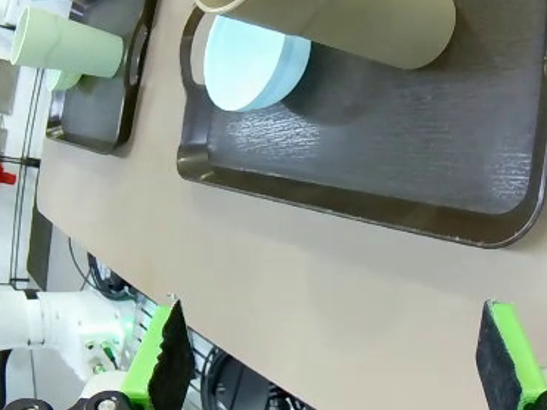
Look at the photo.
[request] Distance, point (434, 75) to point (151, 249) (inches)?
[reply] 16.7 inches
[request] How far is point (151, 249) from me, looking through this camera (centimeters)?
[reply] 64.8 centimeters
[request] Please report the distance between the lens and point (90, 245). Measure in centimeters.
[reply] 80.8 centimeters
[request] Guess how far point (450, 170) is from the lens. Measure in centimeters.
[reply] 33.1 centimeters
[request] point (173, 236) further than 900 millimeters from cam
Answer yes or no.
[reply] No
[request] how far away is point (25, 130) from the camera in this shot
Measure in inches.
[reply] 162.6 inches
